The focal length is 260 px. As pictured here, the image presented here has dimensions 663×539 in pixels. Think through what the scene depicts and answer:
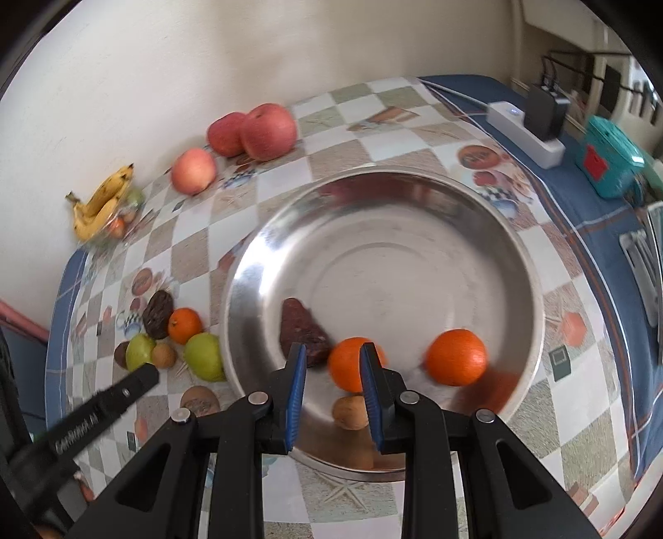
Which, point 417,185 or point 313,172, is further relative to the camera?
point 313,172

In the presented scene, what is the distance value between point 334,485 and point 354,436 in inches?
1.80

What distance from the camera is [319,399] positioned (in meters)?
0.17

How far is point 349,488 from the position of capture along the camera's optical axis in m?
0.14

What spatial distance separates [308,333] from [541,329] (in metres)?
0.16

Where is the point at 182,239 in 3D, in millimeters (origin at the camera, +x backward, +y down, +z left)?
(-289, -59, 193)

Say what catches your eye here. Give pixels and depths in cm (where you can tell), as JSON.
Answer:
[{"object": "small tan fruit", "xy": [350, 411], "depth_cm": 15.0}, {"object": "orange", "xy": [183, 326], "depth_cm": 20.6}, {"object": "counter", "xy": [352, 120], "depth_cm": 31.7}, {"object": "wide steel bowl", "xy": [475, 231], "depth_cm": 18.1}, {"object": "white power strip", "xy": [525, 124]}, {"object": "teal box", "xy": [609, 162]}]

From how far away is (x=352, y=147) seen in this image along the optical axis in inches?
10.66

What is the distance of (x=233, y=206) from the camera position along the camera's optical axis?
282 millimetres

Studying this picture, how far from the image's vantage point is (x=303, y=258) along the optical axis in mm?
226

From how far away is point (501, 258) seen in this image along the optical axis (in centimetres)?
16.3

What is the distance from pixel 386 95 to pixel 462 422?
432 millimetres

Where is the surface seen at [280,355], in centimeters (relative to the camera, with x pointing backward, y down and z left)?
(-19.5, 5.6, 4.0)

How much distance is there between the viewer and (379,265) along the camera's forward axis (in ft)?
0.68

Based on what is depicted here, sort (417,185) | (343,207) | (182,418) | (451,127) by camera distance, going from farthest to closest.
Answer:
(451,127), (343,207), (417,185), (182,418)

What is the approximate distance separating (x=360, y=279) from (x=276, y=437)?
15.6cm

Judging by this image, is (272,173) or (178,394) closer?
(178,394)

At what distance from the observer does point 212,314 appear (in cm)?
23.4
